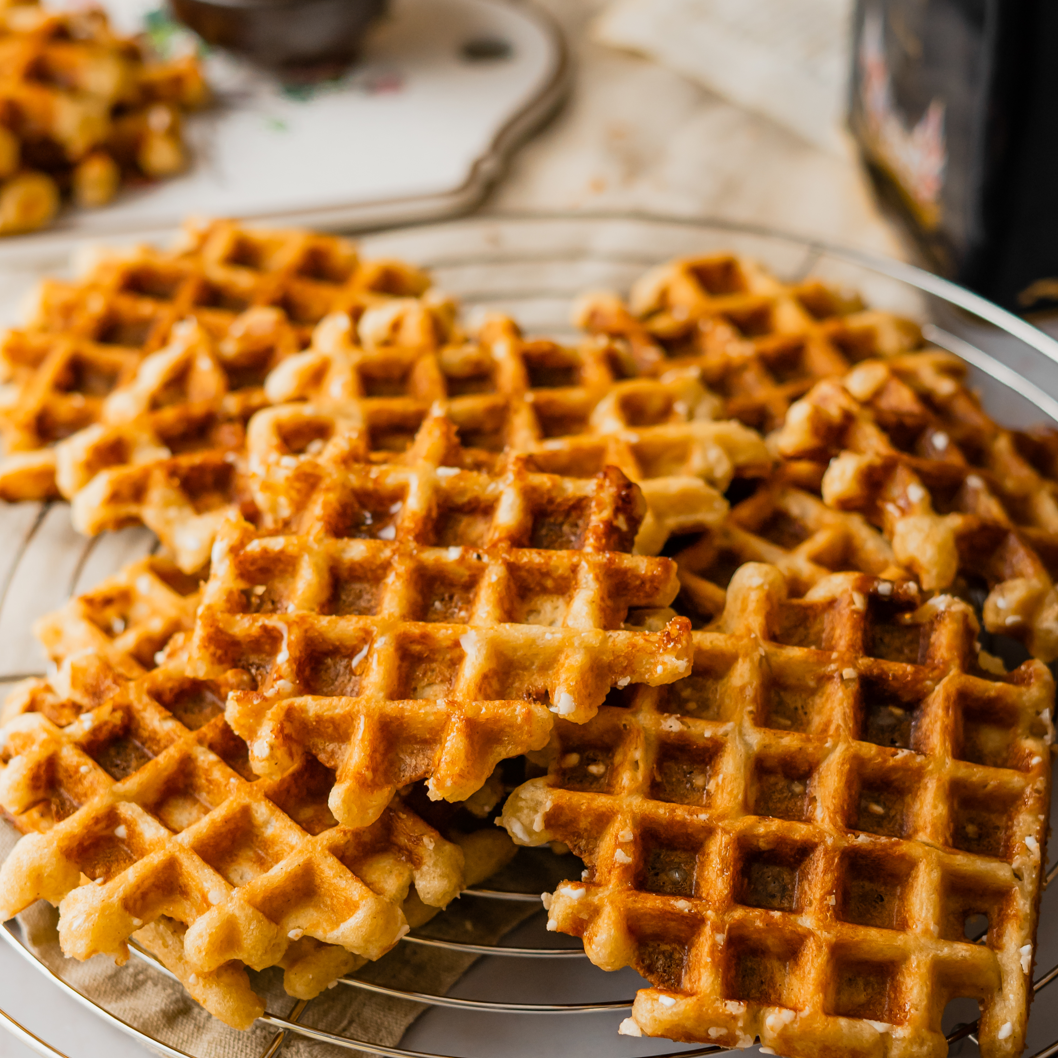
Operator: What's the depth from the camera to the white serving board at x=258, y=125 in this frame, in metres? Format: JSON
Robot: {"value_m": 0.750}
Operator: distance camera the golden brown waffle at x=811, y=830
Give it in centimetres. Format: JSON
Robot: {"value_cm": 47.9}
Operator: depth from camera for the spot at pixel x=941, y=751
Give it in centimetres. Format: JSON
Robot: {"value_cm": 49.1}
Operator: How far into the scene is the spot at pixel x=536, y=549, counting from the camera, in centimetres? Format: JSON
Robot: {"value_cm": 50.8}
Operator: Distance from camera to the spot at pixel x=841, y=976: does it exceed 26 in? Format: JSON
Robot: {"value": false}
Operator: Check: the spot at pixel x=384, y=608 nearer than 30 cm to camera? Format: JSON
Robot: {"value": false}
